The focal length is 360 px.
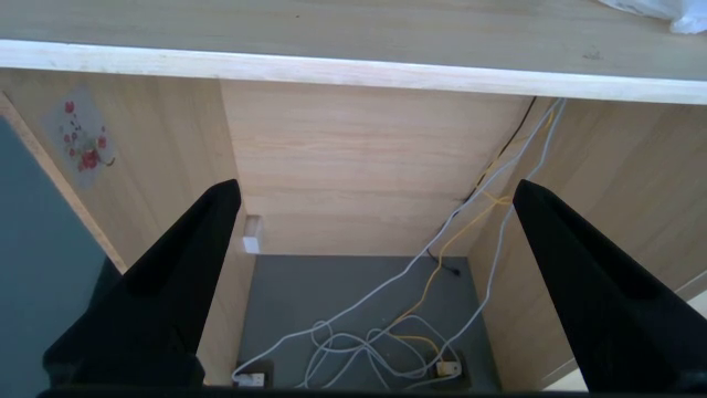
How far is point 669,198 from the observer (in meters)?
0.575

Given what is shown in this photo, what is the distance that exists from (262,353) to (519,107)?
0.941 metres

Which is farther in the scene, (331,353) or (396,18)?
(331,353)

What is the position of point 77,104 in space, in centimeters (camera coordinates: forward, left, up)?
(34.7, 26.2, 9.9)

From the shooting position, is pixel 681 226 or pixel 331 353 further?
pixel 331 353

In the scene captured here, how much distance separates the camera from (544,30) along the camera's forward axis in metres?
0.295

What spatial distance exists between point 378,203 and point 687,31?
81.7 cm

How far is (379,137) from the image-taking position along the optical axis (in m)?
0.911

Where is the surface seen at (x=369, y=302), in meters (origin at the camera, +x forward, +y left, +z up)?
(1.173, -0.048, -0.296)

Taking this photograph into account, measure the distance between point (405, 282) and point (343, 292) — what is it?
21.0cm

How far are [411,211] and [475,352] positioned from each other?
458mm

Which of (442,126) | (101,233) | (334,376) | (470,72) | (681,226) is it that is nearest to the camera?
(470,72)

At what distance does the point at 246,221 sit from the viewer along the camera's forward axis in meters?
1.083

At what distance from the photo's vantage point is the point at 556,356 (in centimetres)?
83.2

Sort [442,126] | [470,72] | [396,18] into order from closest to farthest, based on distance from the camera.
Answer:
[470,72] → [396,18] → [442,126]

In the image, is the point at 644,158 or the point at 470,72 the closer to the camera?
the point at 470,72

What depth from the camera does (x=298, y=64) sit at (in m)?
0.229

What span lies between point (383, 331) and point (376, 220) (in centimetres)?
33.4

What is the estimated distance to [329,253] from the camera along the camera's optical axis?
126.1 cm

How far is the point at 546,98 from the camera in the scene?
81.4 centimetres

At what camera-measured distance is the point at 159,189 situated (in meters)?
0.523

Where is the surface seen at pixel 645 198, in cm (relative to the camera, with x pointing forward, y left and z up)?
(61.6, -48.5, 1.8)

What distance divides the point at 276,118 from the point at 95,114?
50.2 cm
